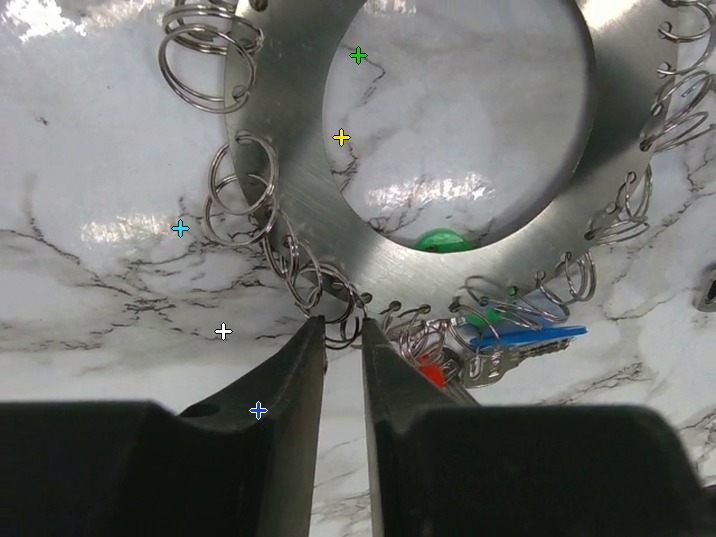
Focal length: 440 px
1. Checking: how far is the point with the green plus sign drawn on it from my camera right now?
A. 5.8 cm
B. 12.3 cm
B
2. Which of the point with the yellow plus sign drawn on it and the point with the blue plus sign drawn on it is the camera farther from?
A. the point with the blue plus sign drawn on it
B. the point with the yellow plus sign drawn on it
B
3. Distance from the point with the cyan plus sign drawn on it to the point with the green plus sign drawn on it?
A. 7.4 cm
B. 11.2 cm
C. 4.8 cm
A
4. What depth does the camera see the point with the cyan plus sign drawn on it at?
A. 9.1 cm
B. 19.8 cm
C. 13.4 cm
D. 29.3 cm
C
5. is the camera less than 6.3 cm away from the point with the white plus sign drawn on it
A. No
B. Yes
A
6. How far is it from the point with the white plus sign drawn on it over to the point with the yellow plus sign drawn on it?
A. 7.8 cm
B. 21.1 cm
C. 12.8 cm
A
